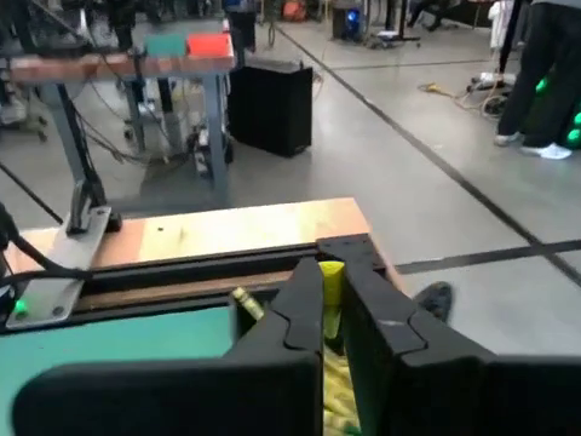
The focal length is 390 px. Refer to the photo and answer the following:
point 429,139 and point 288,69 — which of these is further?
point 429,139

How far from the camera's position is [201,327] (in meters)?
0.340

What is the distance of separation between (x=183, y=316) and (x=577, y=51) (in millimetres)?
2621

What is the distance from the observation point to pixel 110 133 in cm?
261.0

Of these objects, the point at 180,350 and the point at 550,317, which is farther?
the point at 550,317

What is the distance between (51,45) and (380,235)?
1.505m

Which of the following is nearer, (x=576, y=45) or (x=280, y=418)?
(x=280, y=418)

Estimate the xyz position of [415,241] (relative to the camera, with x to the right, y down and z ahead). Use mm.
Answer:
(556, 105, 1736)

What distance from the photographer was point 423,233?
70.40 inches

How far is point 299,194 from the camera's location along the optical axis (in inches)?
82.66

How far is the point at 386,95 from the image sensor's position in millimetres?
3602

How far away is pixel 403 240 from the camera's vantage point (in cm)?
174.7

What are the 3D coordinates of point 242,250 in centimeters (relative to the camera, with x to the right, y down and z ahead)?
(-5.0, 3.4, 41.8)

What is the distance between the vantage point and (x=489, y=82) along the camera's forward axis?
3400mm

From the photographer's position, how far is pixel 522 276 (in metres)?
1.536

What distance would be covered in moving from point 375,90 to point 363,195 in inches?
78.24

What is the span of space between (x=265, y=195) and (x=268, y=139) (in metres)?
0.567
